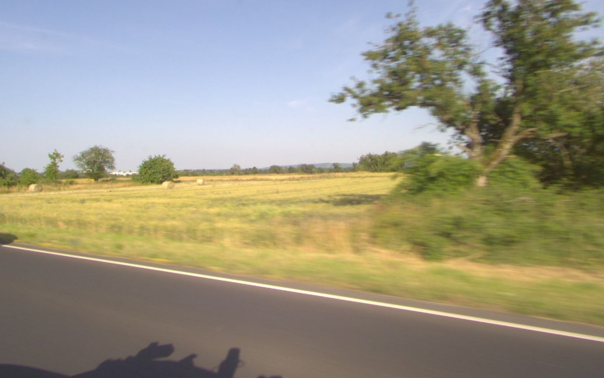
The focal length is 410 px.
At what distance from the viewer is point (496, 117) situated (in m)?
18.1

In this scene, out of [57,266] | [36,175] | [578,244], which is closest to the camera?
[57,266]

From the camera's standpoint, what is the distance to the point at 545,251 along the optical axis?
864 cm

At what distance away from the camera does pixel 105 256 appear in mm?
8280

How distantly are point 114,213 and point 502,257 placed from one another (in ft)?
50.9

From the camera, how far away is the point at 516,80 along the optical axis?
16399mm

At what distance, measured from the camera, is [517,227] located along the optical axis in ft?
31.8

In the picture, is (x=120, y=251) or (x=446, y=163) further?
(x=446, y=163)

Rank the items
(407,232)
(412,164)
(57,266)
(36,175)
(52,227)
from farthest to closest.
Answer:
(36,175) → (412,164) → (52,227) → (407,232) → (57,266)

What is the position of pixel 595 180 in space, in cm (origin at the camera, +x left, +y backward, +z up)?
(-1284, -1866, 38)

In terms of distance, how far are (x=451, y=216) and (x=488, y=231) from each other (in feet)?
3.39

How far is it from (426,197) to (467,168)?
2184 mm

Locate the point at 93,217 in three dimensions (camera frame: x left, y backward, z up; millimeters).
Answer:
(8451, -16078, -1093)

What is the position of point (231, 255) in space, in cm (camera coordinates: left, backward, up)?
(146, -831, -131)

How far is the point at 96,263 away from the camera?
754cm

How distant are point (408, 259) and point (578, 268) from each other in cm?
311

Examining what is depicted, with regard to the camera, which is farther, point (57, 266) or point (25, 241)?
point (25, 241)

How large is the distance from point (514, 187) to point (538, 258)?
22.8ft

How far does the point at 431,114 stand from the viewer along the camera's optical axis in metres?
14.3

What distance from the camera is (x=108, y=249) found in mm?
8842

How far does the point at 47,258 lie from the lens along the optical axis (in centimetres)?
801

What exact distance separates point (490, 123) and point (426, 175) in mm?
5786

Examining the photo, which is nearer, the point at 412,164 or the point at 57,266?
the point at 57,266
